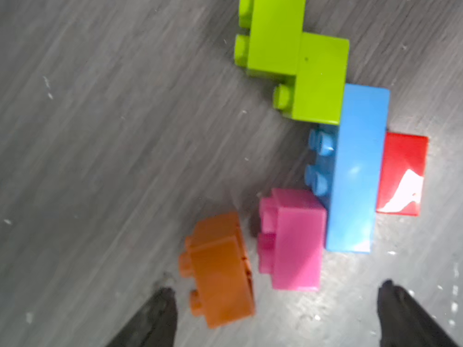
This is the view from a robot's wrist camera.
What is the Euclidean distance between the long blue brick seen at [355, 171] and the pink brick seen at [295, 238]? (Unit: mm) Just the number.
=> 34
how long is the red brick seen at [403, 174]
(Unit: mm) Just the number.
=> 31
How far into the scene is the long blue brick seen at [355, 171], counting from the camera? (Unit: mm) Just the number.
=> 121
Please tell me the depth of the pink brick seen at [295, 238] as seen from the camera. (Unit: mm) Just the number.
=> 120
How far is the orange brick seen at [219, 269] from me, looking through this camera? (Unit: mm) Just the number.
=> 116
